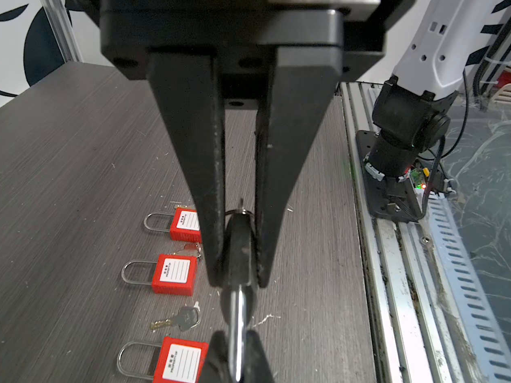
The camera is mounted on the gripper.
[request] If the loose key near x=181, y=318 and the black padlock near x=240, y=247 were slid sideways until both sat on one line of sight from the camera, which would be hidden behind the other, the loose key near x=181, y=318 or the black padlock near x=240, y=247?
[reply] The loose key.
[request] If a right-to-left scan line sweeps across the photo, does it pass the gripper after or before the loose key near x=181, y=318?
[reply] Before.
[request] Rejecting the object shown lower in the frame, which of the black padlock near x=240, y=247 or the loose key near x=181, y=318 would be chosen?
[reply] The black padlock.
